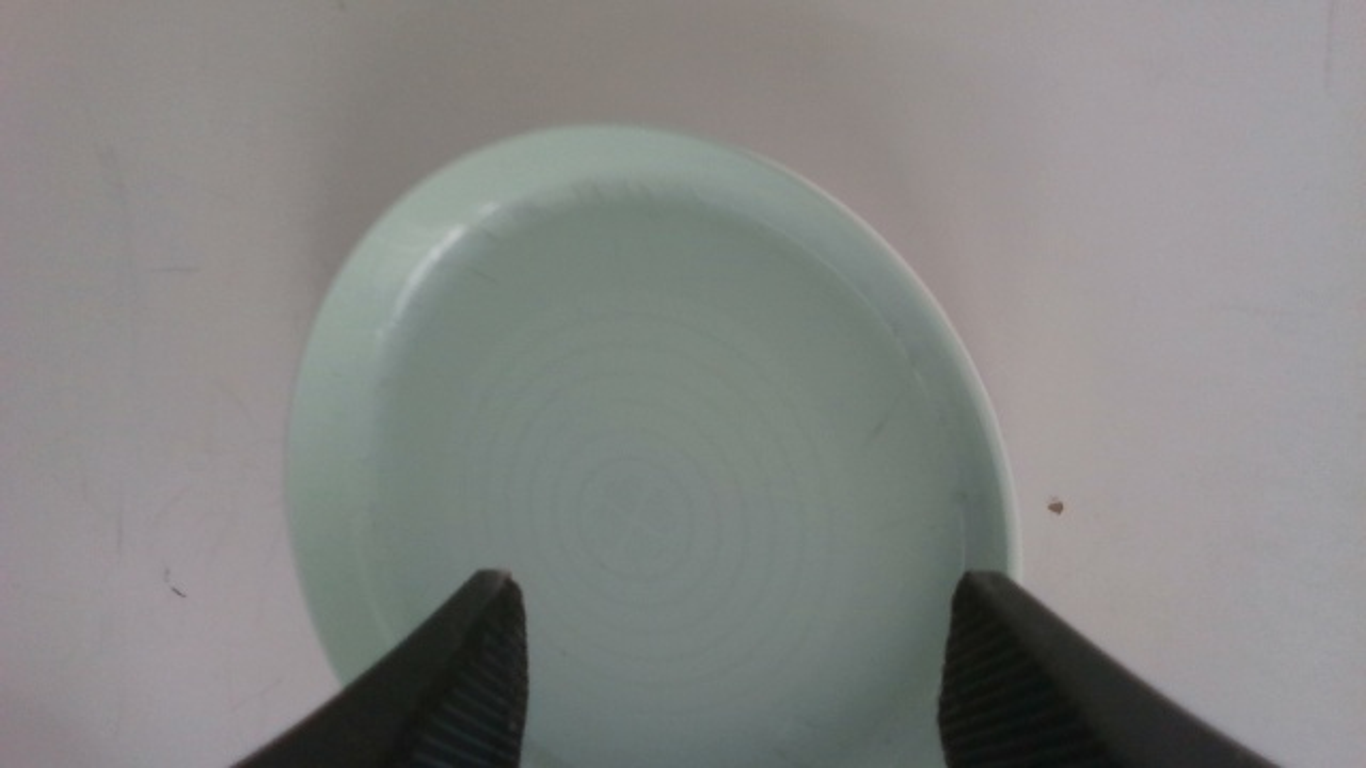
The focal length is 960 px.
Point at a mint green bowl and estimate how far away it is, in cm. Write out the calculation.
Location: (643, 402)
Edges: (289, 448), (999, 448)
Apparent size = 999 - 289 = 710 px
Real size ~ 17.2 cm
Distance = focal length * real size / apparent size = 960 * 17.2 / 710 = 23.3 cm
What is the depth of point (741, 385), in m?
0.237
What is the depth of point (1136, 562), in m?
0.211
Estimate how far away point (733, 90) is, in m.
0.235
